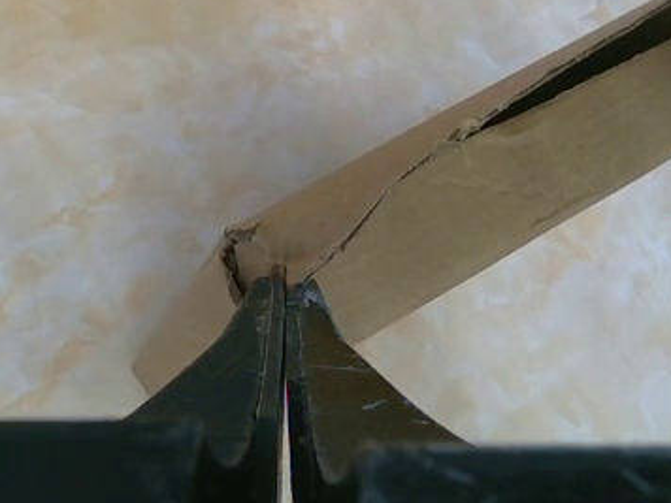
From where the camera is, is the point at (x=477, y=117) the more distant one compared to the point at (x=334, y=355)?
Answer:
Yep
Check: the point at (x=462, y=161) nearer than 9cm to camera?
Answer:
Nope
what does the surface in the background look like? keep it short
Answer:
pale, mottled cream and tan, marble-like
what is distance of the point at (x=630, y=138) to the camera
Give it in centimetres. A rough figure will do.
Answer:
Around 20cm
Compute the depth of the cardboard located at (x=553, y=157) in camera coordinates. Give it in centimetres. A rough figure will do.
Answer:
Around 19cm
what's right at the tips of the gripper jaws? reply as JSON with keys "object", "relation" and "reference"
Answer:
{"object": "torn brown cardboard", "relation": "at the tips of", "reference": "gripper jaws"}
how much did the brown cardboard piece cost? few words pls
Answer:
can't tell from a photo
